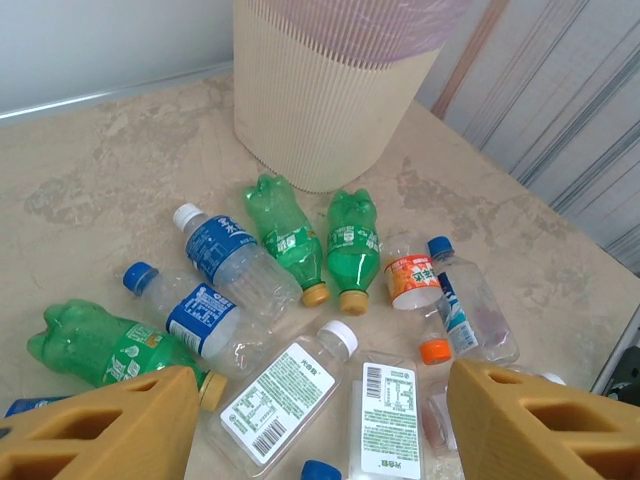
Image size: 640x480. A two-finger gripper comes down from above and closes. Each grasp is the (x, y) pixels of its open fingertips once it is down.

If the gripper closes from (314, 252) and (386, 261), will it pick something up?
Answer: Yes

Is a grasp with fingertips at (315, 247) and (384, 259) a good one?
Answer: Yes

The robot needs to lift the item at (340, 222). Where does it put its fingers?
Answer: [[318, 246], [380, 254]]

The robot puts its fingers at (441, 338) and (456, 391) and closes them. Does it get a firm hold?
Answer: No

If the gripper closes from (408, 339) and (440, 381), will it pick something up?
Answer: Yes

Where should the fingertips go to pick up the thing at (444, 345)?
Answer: [[422, 331], [433, 384]]

